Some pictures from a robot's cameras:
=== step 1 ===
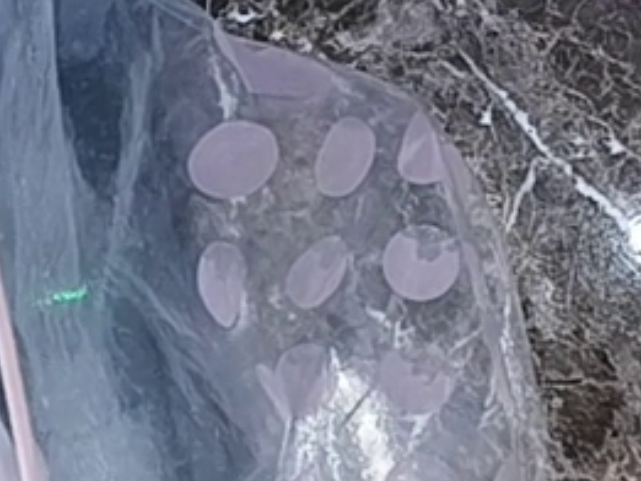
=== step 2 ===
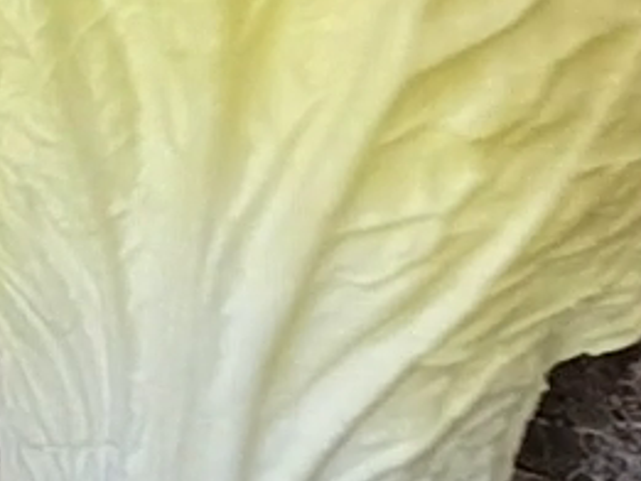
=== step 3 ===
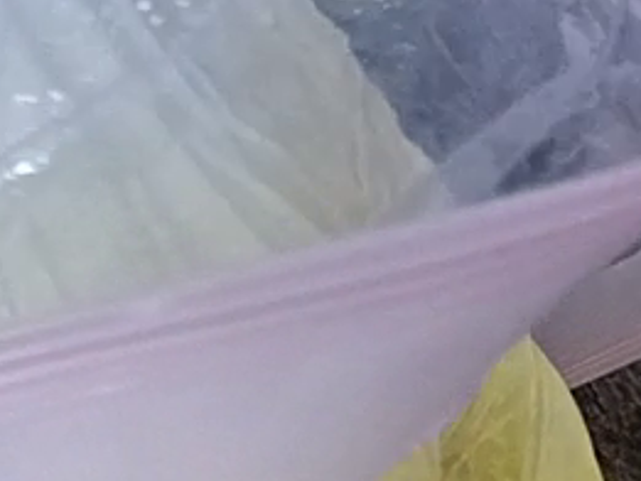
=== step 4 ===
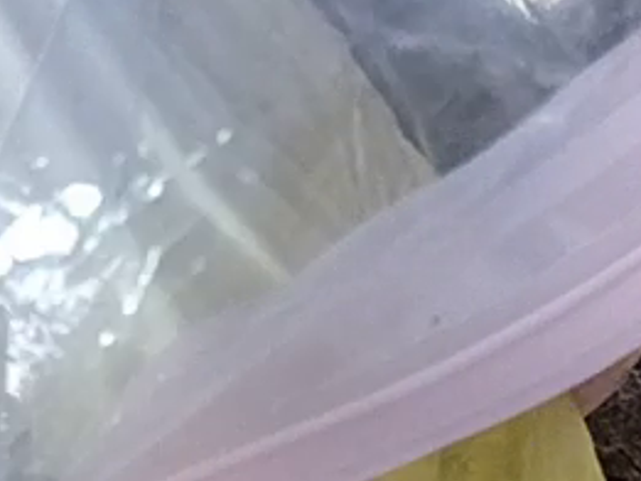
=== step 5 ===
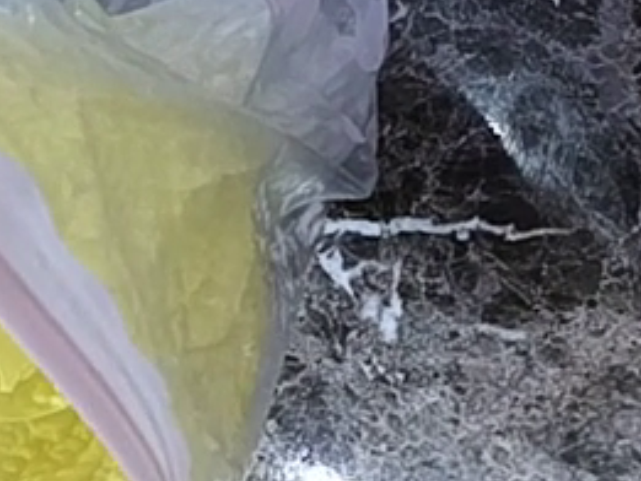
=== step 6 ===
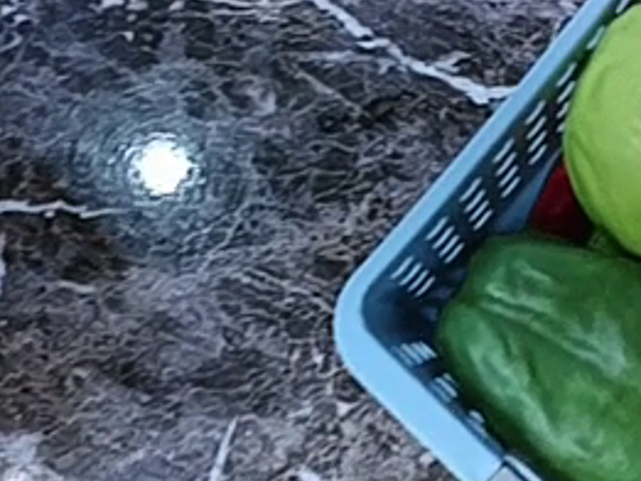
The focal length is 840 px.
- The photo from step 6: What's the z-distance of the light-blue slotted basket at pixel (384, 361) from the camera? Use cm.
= 22.5
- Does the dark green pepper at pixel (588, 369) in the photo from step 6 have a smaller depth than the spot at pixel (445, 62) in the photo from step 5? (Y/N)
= Y
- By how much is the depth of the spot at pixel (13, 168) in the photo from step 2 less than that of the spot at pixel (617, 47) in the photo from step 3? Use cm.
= 7.8
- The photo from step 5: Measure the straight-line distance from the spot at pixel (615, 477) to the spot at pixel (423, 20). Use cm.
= 17.0
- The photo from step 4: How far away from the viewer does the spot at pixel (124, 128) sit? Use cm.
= 7.8
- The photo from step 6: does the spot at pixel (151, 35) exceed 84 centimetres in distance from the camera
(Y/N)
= N
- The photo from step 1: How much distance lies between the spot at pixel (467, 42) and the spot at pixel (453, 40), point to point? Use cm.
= 0.9
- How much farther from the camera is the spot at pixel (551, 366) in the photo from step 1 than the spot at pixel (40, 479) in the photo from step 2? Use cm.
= 26.2
